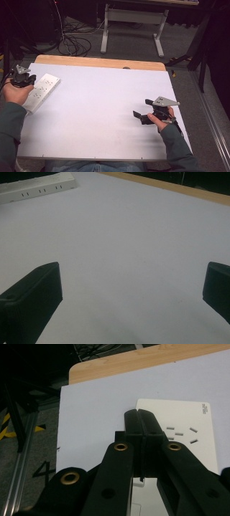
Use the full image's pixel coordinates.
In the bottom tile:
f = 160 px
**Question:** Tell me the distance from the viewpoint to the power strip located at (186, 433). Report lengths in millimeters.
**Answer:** 162mm.

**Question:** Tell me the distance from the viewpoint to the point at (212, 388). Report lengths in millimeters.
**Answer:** 224mm.

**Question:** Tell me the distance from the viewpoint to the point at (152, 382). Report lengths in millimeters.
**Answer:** 252mm.

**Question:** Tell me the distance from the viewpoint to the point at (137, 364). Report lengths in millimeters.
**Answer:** 312mm.

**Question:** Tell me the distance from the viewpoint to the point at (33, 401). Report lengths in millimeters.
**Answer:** 1241mm.

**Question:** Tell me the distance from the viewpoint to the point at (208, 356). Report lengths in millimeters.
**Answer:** 267mm.

